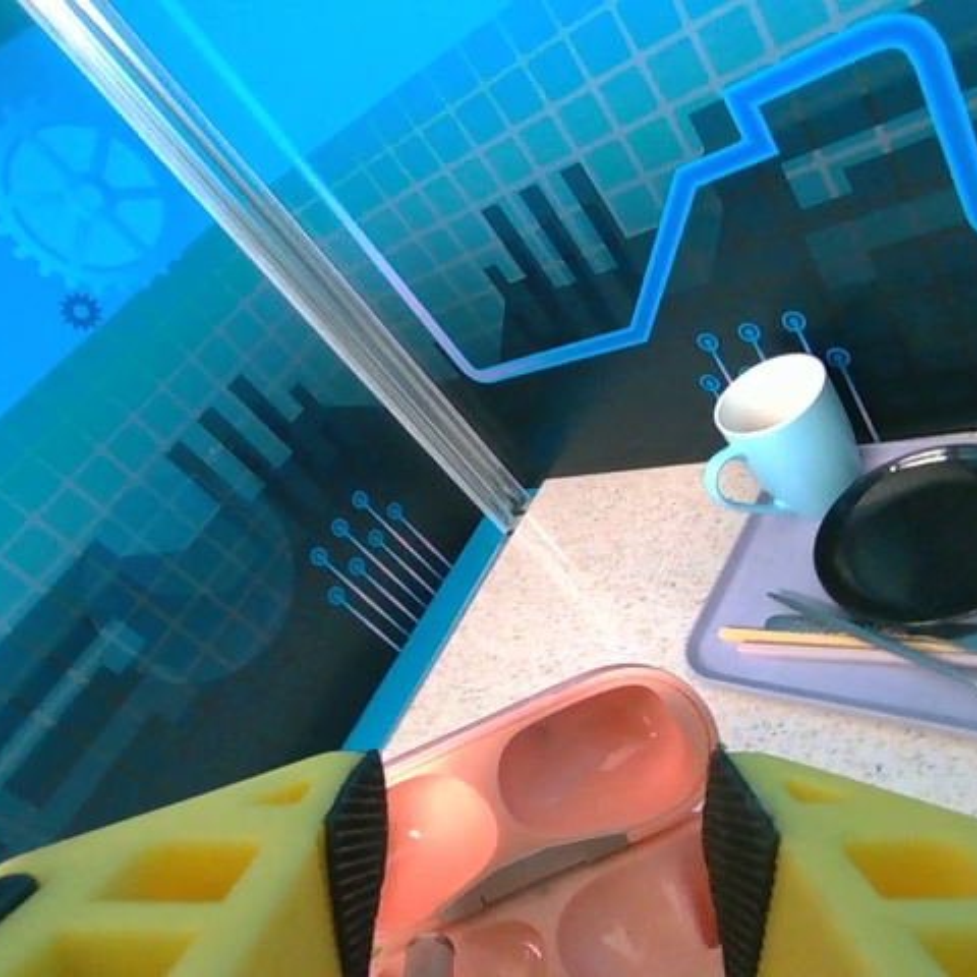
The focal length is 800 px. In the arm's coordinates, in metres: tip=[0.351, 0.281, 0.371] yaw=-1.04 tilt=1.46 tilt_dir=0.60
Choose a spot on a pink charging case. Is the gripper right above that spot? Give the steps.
Pink charging case: at (544, 825)
Spot straight below the gripper: (619, 860)
Gap right in the picture ≈ -0.008 m
Gap up in the picture ≈ 0.005 m
Picture right, in the arm's axes = (cos(yaw), sin(yaw)) = (cos(-1.04), sin(-1.04)) = (0.506, -0.862)
Picture up, in the arm's axes = (-sin(yaw), cos(yaw)) = (0.862, 0.506)
Move = gap right × picture right + gap up × picture up = -0.008 × (0.506, -0.862) + 0.005 × (0.862, 0.506) = (0.000, 0.009) m
Target = tip + move = (0.351, 0.281) + (0.000, 0.009) = (0.351, 0.290) m
Length of the move = √(0.000² + 0.009²) = 0.009 m
Lined up (within 0.02 m)? 0.009 < 0.02, so yes
